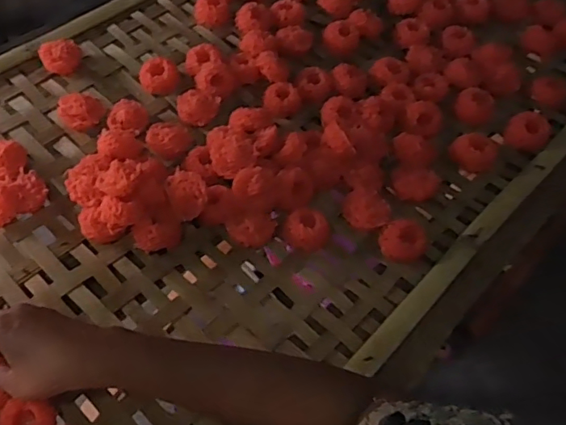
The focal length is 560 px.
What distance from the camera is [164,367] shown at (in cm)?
41.2

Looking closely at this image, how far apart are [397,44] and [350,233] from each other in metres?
0.342

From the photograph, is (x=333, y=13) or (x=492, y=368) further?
(x=492, y=368)

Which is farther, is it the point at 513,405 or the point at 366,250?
the point at 513,405

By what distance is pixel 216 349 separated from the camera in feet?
1.400

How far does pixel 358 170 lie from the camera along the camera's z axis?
690mm

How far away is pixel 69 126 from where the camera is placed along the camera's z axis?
0.665 metres

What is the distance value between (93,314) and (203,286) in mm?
118

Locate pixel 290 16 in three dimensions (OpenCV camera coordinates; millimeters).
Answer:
(6, -281, 826)

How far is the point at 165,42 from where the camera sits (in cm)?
79.5

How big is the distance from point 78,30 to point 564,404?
151.6cm

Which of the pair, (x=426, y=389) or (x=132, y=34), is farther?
(x=426, y=389)

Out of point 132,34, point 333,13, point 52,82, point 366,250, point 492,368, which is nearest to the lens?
point 366,250

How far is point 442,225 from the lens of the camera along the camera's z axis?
0.694 meters

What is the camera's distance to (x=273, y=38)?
785 millimetres

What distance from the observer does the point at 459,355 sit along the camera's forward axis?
1693mm

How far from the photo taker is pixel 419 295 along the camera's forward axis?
0.622 metres

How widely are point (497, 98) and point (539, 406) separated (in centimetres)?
112.9

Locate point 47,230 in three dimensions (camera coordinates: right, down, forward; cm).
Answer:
(-26.1, 2.0, 58.3)

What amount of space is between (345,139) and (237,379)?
35.6 centimetres

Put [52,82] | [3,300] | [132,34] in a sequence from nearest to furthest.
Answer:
[3,300]
[52,82]
[132,34]

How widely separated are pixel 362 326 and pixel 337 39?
43.7 centimetres

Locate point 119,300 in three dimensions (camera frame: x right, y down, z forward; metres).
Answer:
(-0.169, 0.090, 0.550)
